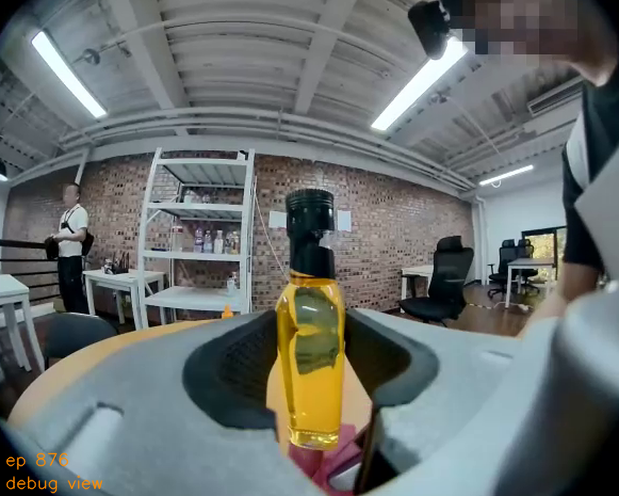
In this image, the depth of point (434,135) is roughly 1.92 m.
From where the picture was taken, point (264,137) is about 1.95 m away.
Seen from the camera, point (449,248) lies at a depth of 1.42 m.
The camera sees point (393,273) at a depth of 2.50 m.
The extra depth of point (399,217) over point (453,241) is 1.19 m.
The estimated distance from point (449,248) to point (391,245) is 1.08 m.
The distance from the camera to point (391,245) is 2.49 m.
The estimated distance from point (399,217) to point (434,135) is 1.60 m.
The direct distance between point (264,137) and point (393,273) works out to 2.92 m.
